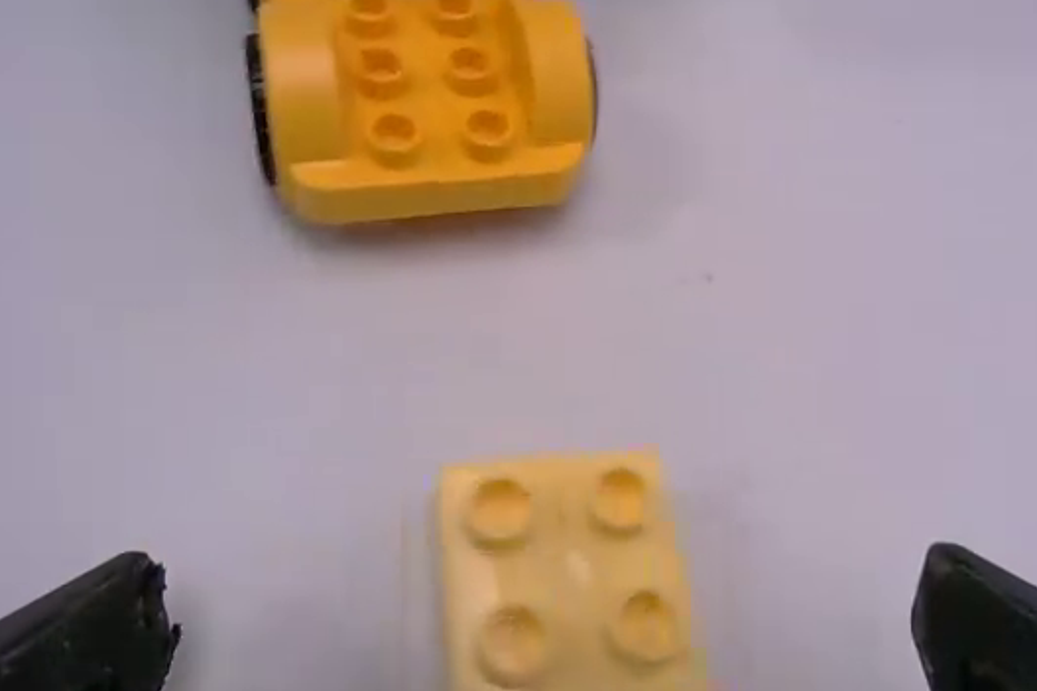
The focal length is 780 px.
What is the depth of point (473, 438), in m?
0.13
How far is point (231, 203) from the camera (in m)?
0.15
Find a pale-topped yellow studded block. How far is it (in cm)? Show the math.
Pixel: (575, 656)
Endpoints: (446, 627), (691, 610)
Size in pixels = sqrt((691 - 446)^2 + (627 - 610)^2) = 246 px
Actual size: about 3.2 cm
Depth = focal length * actual size / size in pixels = 780 * 3.2 / 246 = 10.1 cm
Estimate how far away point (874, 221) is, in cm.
17.2
